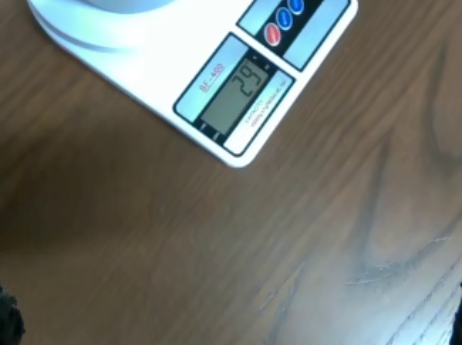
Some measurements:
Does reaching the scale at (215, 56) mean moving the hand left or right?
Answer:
left
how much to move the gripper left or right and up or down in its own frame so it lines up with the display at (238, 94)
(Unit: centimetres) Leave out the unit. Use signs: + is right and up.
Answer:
[-0.1, -2.7]
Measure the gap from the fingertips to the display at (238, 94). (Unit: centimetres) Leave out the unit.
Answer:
22.3
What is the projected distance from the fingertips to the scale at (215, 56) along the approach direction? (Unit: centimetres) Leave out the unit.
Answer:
23.3
